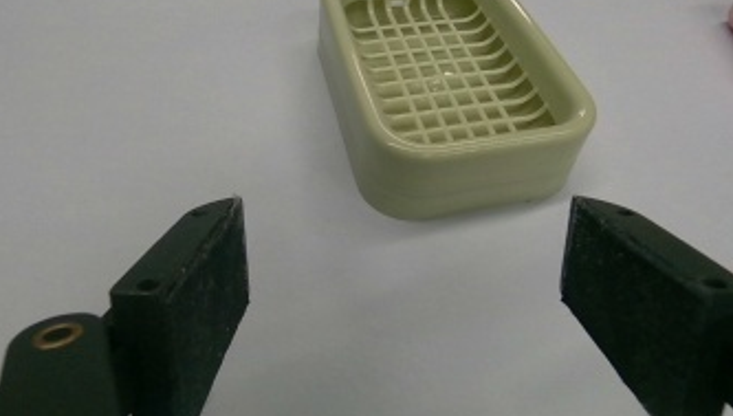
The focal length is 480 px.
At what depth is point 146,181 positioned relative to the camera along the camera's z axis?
6.93 inches

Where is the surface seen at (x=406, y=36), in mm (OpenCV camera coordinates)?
(18, -80, 220)

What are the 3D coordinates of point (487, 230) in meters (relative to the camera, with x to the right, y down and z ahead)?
(0.043, 0.008, 0.172)

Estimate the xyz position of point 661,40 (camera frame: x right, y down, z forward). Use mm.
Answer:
(155, -88, 251)

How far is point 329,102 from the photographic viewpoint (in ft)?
0.68

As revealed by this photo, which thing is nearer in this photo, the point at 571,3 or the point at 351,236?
the point at 351,236

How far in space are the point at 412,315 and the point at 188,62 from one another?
0.513 feet

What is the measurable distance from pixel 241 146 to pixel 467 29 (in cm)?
12.1

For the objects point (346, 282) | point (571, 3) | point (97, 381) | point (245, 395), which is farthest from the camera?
point (571, 3)

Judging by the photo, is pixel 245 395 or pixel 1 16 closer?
pixel 245 395

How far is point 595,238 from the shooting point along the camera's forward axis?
9.0 centimetres

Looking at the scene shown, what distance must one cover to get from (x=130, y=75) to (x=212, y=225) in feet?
0.53

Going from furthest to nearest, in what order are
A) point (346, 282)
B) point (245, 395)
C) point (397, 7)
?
1. point (397, 7)
2. point (346, 282)
3. point (245, 395)

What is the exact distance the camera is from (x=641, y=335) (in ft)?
0.26

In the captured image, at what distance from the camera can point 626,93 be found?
0.733 feet

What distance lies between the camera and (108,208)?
168 millimetres

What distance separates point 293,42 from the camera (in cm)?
23.2

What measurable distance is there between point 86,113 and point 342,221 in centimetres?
12.0

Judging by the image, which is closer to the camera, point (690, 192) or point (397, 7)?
point (690, 192)

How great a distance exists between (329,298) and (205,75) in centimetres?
12.4

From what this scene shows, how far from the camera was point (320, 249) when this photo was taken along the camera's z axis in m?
0.16

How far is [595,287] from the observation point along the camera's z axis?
0.09m

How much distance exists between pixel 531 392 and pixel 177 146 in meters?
0.15
